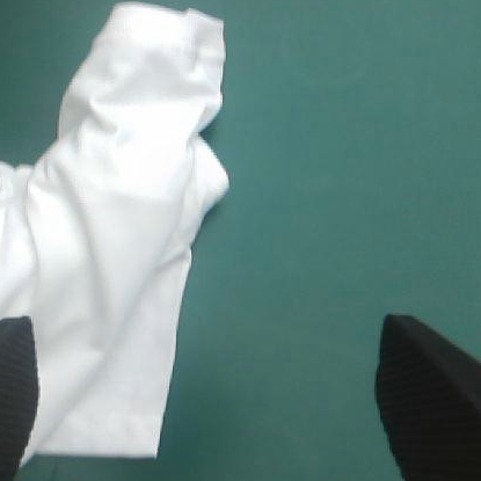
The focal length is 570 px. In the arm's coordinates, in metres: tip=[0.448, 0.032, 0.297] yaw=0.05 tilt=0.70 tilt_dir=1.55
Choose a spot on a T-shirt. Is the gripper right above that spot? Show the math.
T-shirt: at (109, 288)
Going straight down, the gripper lands at: (173, 385)
Error right in the image ~ -0.036 m
Error up in the image ~ 0.047 m
Image right, in the arm's axes = (cos(yaw), sin(yaw)) = (cos(0.05), sin(0.05)) = (0.999, 0.050)
Image up, in the arm's axes = (-sin(yaw), cos(yaw)) = (-0.050, 0.999)
Move = error right * image right + error up * image up = -0.036 * (0.999, 0.050) + 0.047 * (-0.050, 0.999) = (-0.038, 0.045) m
New position = tip + move = (0.448, 0.032) + (-0.038, 0.045) = (0.410, 0.077) m
Distance to move = sqrt((-0.038)**2 + 0.045**2) = 0.059 m
Lined up (within 0.02 m)? 0.059 >= 0.02, so no
